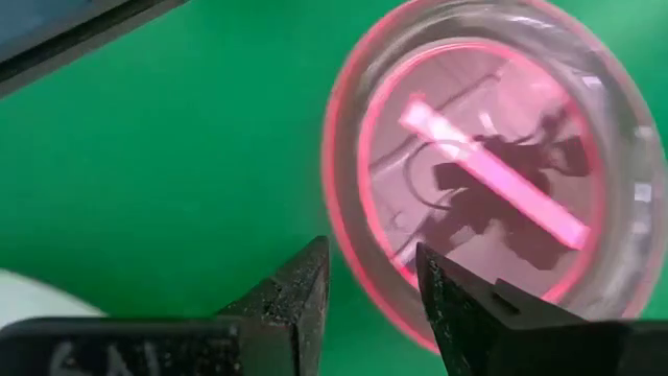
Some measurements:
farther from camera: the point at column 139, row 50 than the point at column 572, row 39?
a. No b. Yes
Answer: a
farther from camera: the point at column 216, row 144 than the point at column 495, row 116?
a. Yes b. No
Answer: b
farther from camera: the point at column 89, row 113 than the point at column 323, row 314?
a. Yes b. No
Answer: a
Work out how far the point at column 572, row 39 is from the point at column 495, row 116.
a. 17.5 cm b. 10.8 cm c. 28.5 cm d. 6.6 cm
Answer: d
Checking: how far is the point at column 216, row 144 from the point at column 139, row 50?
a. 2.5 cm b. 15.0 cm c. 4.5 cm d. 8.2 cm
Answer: c
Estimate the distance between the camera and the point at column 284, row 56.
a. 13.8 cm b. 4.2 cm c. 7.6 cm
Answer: a
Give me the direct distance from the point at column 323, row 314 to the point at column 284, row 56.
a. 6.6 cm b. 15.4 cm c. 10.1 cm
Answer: c
